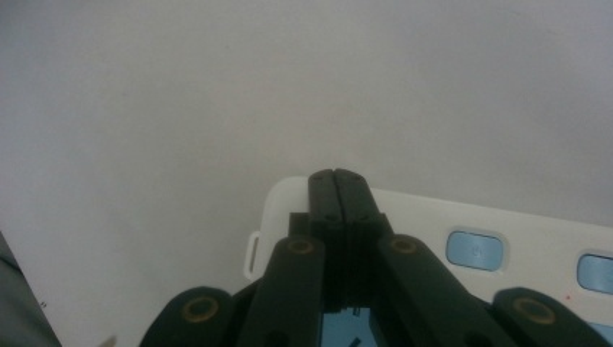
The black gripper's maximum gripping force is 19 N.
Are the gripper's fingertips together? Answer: Yes, the gripper's fingertips are together.
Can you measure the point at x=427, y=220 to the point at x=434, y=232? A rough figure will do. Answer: roughly 5 mm
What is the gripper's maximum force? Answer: The gripper's maximum force is 19 N.
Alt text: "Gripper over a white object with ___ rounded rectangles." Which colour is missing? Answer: Blue
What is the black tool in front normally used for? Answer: It is normally used for grasping and holding things.
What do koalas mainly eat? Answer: Koalas mainly eat eucalyptus leaves.
